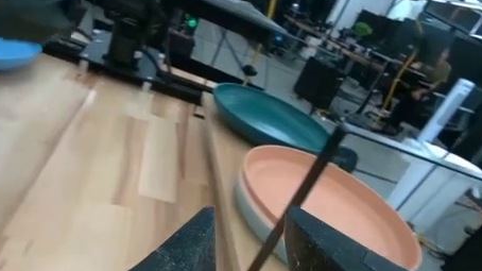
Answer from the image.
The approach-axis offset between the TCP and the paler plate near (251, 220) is 16.0 centimeters.
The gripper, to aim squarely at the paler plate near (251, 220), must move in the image down.
